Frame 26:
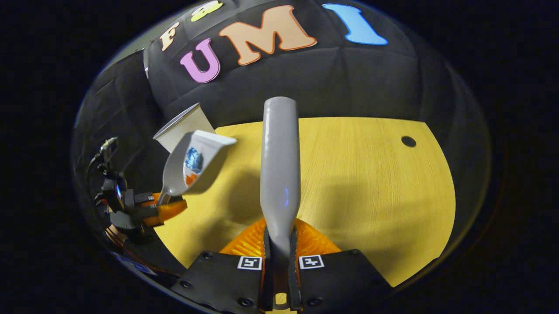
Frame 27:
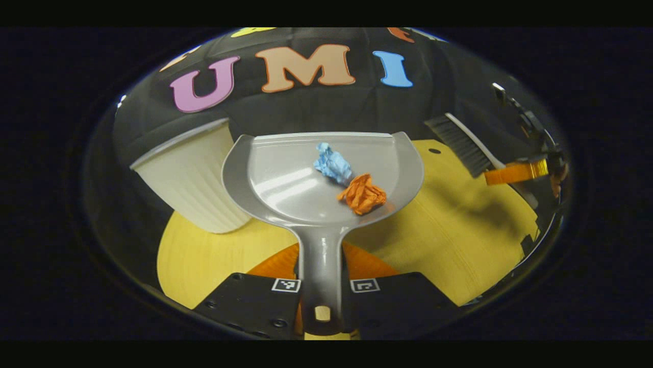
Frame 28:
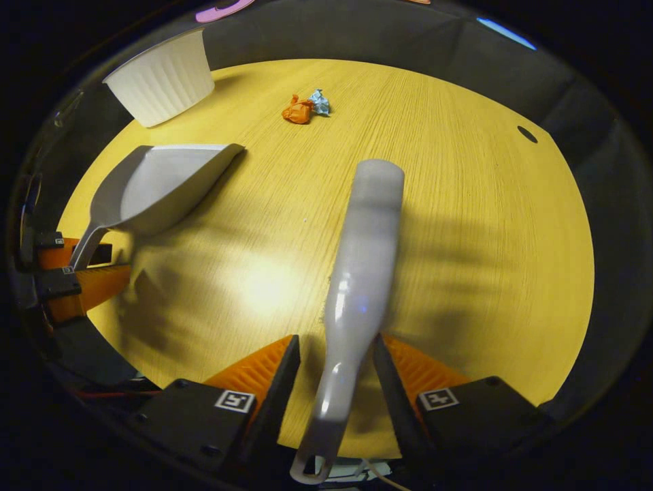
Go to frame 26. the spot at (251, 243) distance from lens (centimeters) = 8.7
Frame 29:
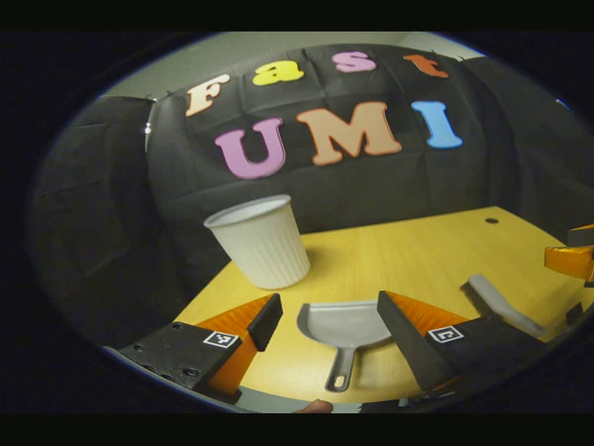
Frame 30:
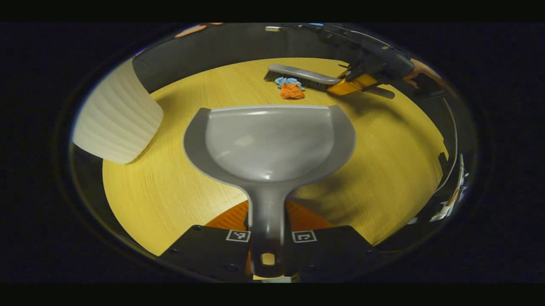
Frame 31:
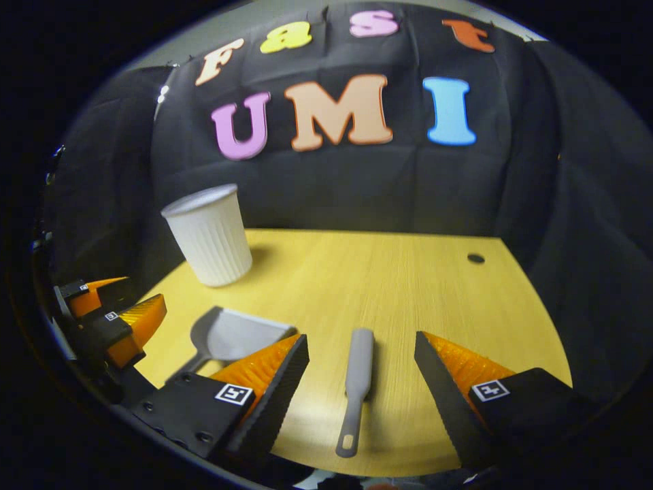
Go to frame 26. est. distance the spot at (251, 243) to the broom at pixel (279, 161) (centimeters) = 6.8
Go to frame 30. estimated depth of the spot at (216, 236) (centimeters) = 6.7
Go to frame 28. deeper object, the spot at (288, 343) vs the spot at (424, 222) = spot at (424, 222)
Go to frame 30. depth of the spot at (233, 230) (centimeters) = 7.6
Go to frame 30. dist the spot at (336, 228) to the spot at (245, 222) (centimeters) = 7.0
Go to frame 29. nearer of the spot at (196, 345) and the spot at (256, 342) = spot at (196, 345)
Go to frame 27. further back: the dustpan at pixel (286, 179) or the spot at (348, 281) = dustpan at pixel (286, 179)
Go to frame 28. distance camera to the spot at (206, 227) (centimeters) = 19.7
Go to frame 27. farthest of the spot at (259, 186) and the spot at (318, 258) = spot at (259, 186)
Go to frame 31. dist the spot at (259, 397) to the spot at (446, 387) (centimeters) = 8.6
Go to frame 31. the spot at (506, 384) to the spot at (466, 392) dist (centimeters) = 1.8
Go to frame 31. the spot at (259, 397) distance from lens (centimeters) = 6.9
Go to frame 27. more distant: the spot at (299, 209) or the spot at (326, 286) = spot at (299, 209)
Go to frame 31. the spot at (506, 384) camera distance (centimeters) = 5.0
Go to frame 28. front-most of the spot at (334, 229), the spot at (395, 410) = spot at (395, 410)
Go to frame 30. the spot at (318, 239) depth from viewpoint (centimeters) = 6.5
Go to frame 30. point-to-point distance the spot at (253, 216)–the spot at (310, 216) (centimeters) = 5.0
